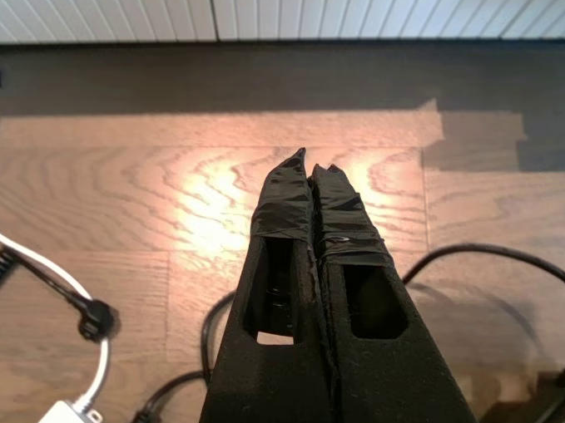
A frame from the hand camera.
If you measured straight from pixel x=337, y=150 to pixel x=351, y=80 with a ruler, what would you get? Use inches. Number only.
3.8

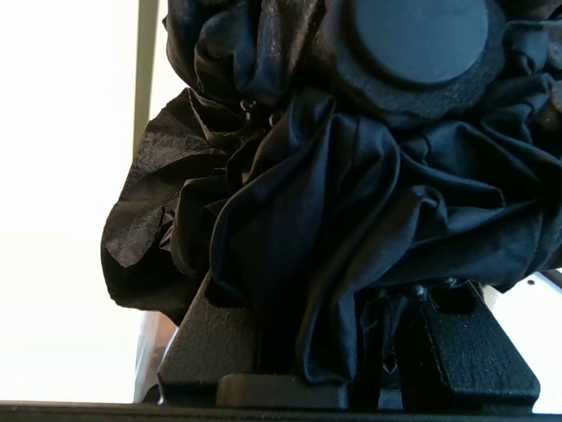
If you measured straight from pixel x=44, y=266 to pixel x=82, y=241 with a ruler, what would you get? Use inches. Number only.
2.9

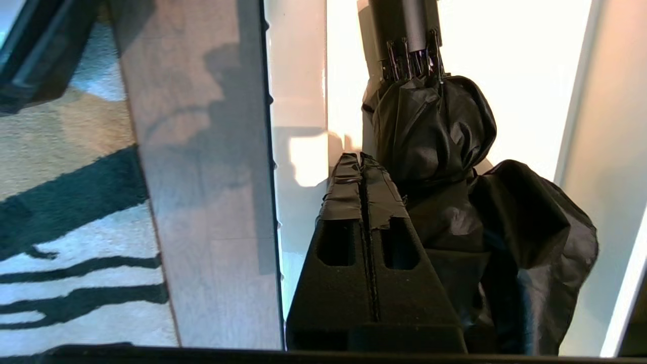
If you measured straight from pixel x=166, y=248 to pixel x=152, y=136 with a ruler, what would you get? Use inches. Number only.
7.5

